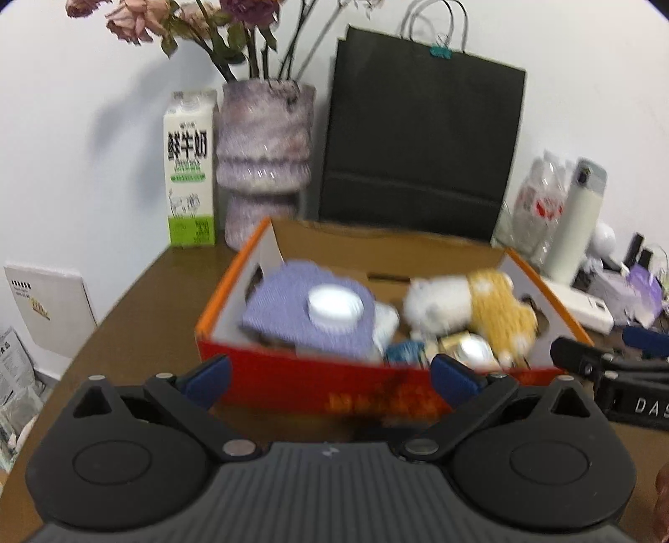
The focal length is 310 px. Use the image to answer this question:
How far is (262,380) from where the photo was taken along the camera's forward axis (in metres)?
0.20

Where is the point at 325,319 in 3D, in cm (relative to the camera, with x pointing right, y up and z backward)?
(-0.4, -2.9, -22.7)

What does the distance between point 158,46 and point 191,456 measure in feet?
1.98

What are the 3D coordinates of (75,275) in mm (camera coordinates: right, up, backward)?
(-641, 11, -589)

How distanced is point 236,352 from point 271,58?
0.33 m

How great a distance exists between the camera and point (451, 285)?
289mm

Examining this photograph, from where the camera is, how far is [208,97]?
14.11 inches

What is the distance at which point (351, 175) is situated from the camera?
383 millimetres

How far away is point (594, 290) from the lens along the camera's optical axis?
1.311ft

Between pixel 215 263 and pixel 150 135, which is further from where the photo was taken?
pixel 150 135

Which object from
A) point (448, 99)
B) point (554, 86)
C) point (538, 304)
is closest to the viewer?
point (538, 304)

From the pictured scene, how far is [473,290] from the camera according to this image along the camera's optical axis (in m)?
0.28

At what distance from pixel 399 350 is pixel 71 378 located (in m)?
0.30

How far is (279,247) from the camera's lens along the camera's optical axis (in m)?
0.39

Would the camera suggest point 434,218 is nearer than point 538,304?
No

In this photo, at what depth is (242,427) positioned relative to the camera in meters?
0.20

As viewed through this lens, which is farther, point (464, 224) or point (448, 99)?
point (464, 224)

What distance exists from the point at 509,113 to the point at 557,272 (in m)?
0.27

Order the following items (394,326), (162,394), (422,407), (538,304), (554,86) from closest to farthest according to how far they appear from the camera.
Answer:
(162,394) < (422,407) < (394,326) < (538,304) < (554,86)

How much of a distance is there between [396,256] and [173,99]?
1.262 feet

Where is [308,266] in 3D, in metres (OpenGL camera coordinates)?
(-0.022, 0.013, -0.304)

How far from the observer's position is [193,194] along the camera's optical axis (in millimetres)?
403

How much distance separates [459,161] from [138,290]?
444 millimetres
